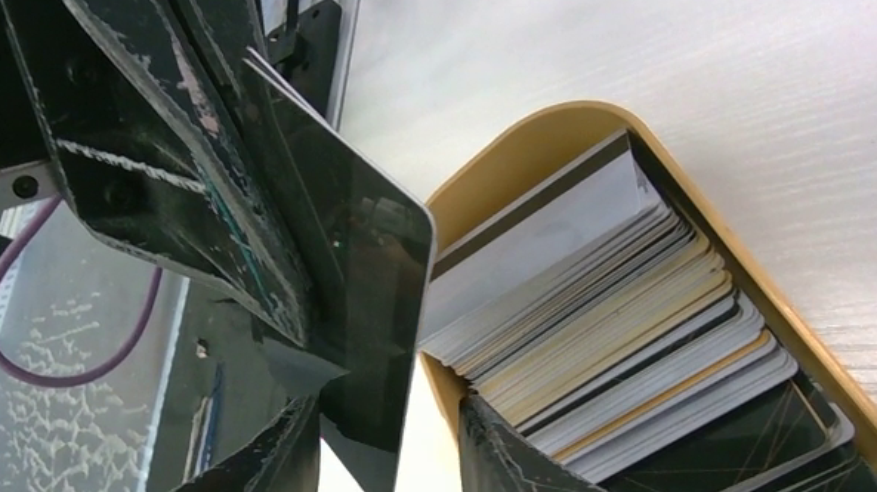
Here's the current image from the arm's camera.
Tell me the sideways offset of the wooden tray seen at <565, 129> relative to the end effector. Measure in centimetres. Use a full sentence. For the fingers to line up with the wooden tray seen at <565, 129>, the hand should shift 6.1 cm right.
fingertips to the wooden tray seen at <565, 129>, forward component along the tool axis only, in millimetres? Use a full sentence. Only counting the approach direction, the wooden tray seen at <565, 129> is forward of the fingertip plane by 113 mm.
